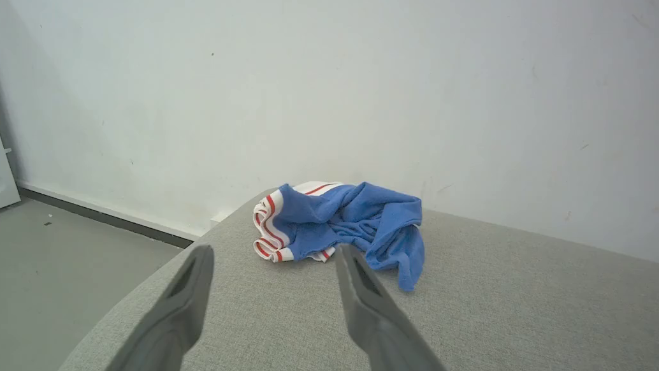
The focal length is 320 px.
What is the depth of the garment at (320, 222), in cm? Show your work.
True span ≈ 18.9 cm
Edge pixels: (254, 208), (423, 244)
Span in pixels = sqrt((423 - 254)^2 + (244 - 208)^2) = 173 px
Depth = focal length * true span / span in pixels = 320 * 18.9 / 173 = 35.0 cm
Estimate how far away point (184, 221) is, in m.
1.012
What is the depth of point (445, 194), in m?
0.658
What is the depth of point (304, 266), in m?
0.346
